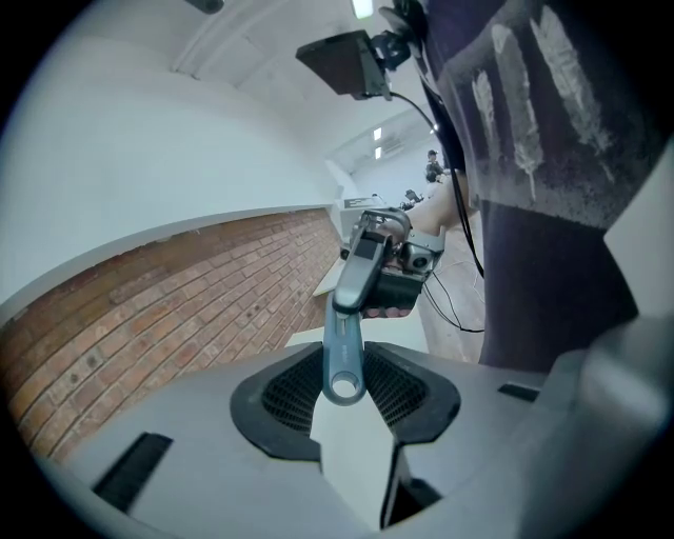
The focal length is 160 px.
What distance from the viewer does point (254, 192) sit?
80.5 cm

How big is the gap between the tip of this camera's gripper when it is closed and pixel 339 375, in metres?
0.026

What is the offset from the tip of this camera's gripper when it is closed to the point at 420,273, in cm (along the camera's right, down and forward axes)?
(9.8, -4.5, 8.3)

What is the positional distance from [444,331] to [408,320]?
1.012 m

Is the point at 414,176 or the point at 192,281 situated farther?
the point at 414,176

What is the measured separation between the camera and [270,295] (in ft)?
2.688

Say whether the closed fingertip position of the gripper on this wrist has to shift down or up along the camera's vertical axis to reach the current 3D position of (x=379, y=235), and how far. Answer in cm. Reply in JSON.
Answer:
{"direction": "up", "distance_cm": 9.0}

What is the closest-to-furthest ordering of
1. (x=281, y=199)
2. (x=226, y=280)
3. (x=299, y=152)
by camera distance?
(x=226, y=280)
(x=281, y=199)
(x=299, y=152)

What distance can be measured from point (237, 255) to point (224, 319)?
33.1cm

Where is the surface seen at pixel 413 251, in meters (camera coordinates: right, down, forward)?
(0.086, -0.018, 0.174)

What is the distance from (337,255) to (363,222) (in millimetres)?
1729

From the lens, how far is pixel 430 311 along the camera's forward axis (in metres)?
1.400

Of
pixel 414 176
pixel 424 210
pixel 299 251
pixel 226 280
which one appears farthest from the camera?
pixel 414 176

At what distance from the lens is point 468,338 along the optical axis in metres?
0.942

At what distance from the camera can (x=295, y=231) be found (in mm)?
1294

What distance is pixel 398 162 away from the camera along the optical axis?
3934 millimetres

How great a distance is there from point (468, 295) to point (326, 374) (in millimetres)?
1735

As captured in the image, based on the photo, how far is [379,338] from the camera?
0.442 m

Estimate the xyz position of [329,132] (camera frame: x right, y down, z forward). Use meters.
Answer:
(-0.144, -1.858, 1.792)

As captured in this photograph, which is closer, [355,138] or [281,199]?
[281,199]

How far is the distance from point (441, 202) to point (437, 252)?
0.128m

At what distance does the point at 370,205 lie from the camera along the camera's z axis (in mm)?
199

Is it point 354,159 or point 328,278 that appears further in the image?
point 354,159

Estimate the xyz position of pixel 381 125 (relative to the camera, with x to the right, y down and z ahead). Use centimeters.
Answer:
(56.9, -190.8, 168.2)

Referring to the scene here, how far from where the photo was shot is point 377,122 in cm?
163.1

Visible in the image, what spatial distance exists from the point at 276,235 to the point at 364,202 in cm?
98.0

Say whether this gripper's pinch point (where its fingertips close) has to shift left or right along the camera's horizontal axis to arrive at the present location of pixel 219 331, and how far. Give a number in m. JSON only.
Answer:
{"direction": "left", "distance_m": 0.479}
